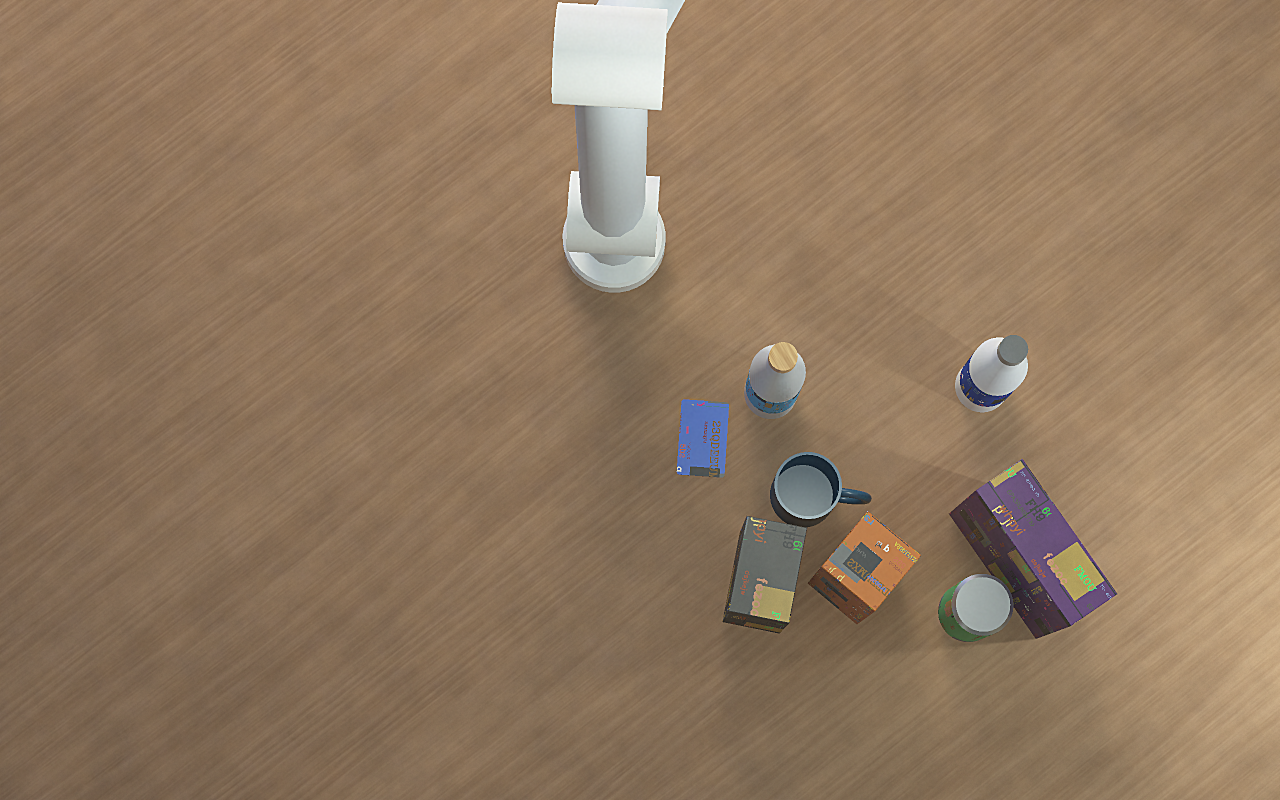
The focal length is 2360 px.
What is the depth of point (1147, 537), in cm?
265.2
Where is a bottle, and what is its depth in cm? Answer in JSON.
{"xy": [774, 380], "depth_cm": 250.2}
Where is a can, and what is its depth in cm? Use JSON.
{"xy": [975, 608], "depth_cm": 251.6}
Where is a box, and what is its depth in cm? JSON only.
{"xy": [1032, 551], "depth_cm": 243.5}
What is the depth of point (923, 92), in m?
2.734
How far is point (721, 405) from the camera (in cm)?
267.4
